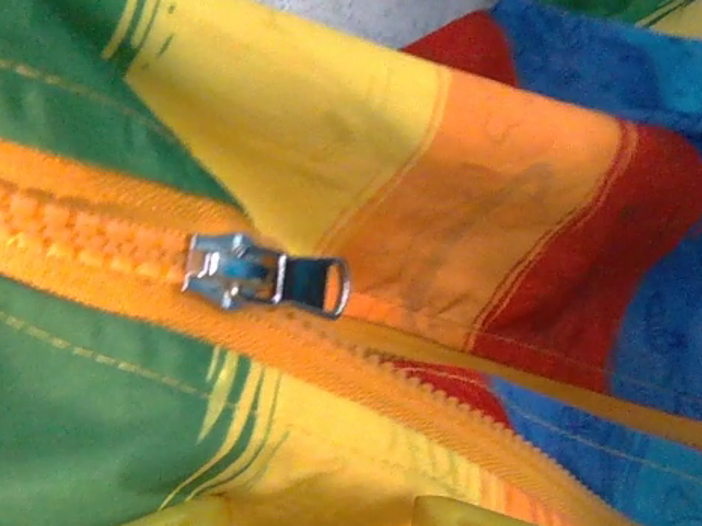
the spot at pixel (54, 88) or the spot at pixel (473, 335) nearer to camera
The spot at pixel (54, 88)

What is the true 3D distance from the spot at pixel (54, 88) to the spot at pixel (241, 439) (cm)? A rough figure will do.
5 cm

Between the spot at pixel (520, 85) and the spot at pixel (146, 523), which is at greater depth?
The spot at pixel (520, 85)

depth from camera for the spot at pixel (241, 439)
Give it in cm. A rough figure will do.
8 cm

